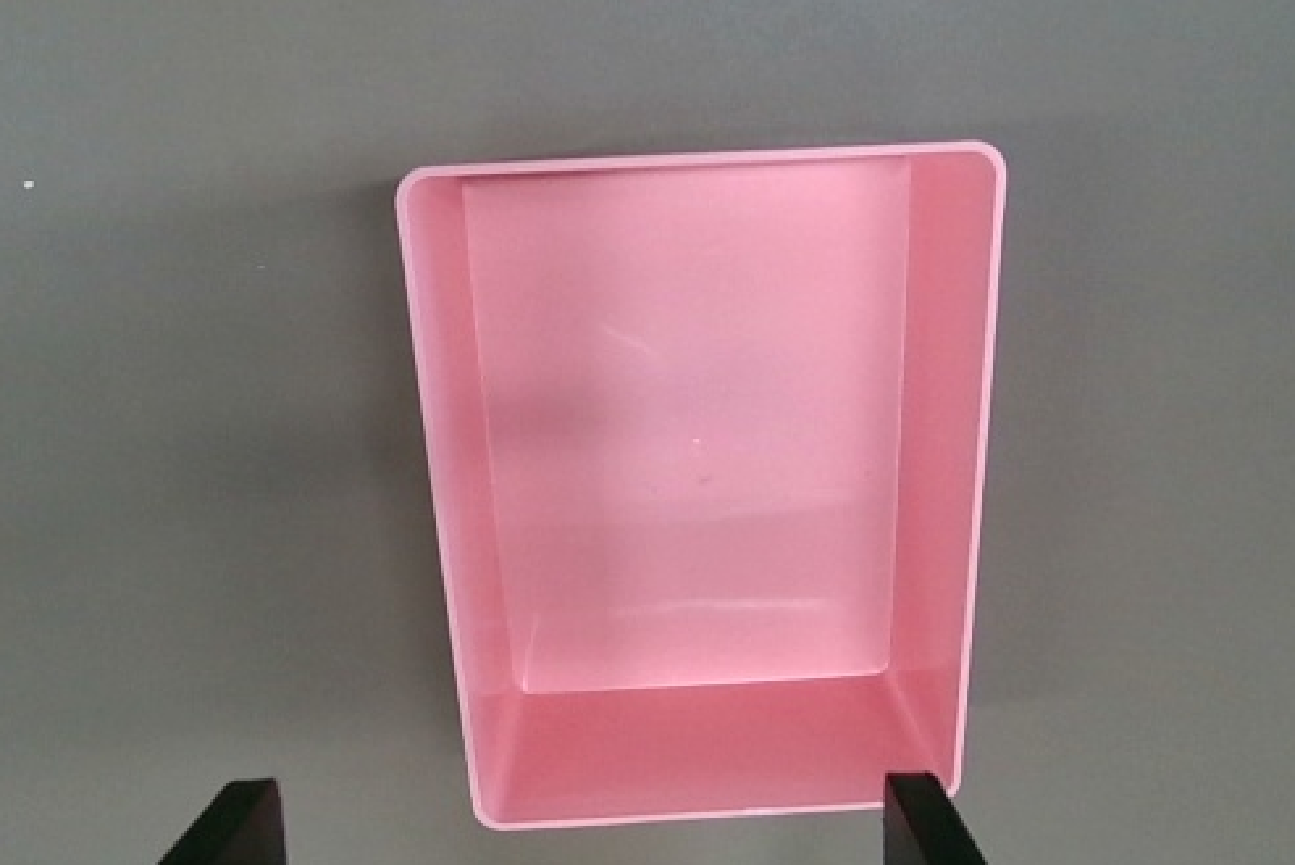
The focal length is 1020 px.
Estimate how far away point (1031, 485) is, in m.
0.553
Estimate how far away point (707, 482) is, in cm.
54.6
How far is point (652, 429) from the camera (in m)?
0.535
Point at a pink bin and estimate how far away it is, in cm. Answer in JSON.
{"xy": [707, 366], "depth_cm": 52.4}
